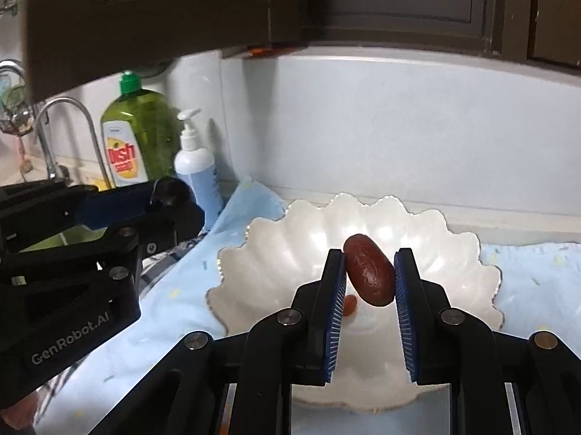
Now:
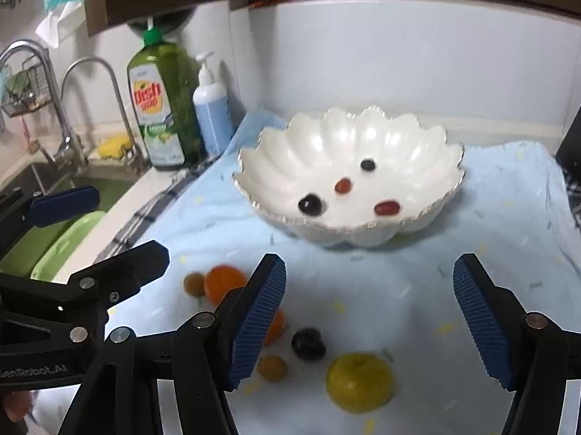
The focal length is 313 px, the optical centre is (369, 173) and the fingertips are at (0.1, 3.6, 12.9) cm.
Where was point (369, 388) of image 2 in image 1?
out of view
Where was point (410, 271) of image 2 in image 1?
[420, 431]
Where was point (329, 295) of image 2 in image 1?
out of view
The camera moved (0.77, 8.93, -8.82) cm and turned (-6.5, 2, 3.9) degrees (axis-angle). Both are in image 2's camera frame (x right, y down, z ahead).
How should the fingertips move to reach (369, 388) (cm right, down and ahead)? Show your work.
Same point in image 1: out of view, so can't triangulate
Depth ≈ 17.0 cm
Right of the camera ≈ 0.0 cm
Down from the camera ≈ 14.1 cm
Offset = (right, down, depth) - fingertips = (0.0, 14.1, 17.0) - (0.1, 3.6, 12.9) = (-0.1, 10.5, 4.1) cm
Between the fingers? no
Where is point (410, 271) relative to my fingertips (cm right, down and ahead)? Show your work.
Same point in image 1: (420, 431)
Lens distortion: too large to triangulate
Depth ≈ 30.5 cm
Right of the camera ≈ 4.2 cm
Down from the camera ≈ 10.0 cm
Offset = (right, down, depth) - fingertips = (4.2, 10.0, 30.5) - (0.1, 3.6, 12.9) = (4.1, 6.4, 17.6) cm
Between the fingers? no
